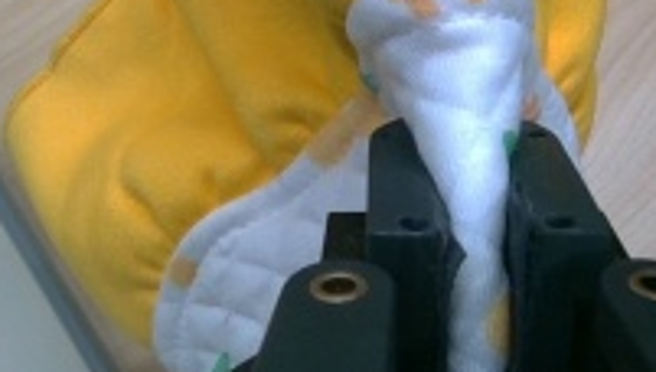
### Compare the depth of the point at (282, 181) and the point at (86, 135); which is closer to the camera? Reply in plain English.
It looks like the point at (282, 181) is nearer.

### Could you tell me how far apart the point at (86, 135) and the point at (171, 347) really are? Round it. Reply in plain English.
Around 6 cm.

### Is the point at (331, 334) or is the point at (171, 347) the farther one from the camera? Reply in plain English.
The farther one is the point at (171, 347).

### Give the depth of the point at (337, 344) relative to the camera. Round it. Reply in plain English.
7 cm or so.

